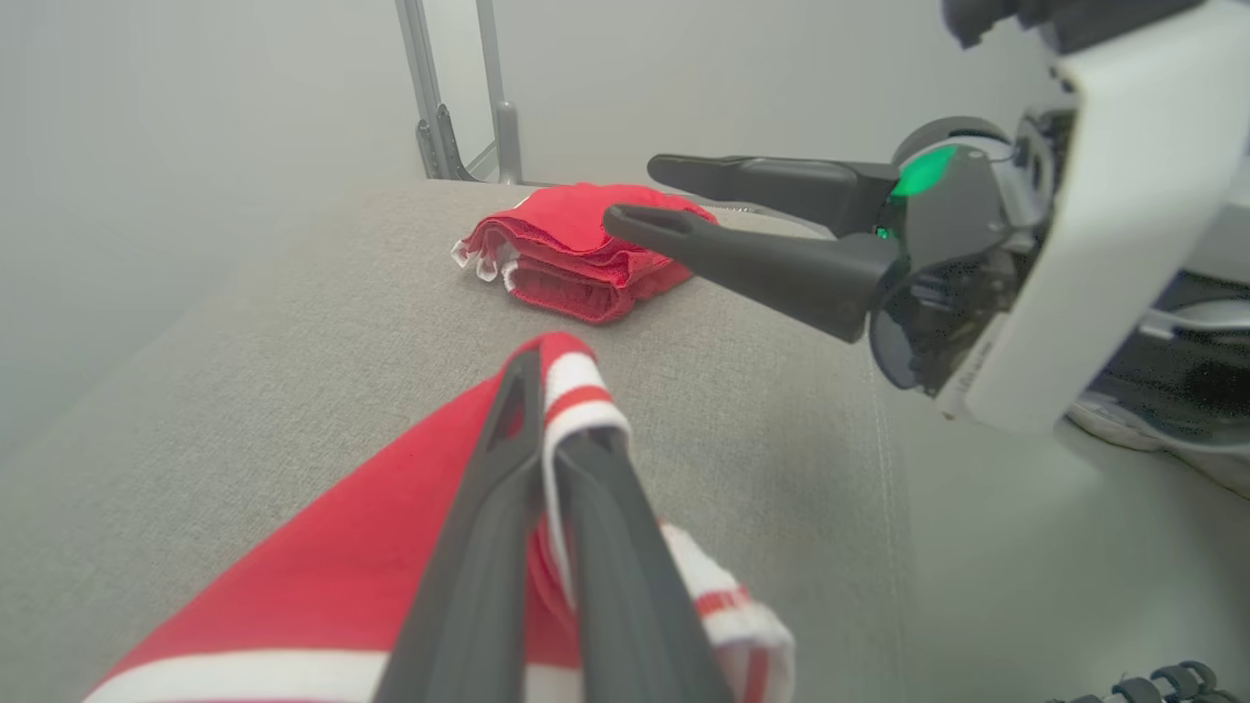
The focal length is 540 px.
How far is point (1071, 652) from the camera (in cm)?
52.5
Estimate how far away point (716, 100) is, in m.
0.887
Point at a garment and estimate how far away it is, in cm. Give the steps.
Pixel: (579, 272)
Endpoints: (492, 214), (688, 276)
Apparent size = sqrt((688 - 492)^2 + (276 - 214)^2) = 206 px
Actual size ≈ 13.7 cm
Distance from the camera = focal length * actual size / apparent size = 540 * 13.7 / 206 = 35.9 cm
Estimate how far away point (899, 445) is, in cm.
28.7
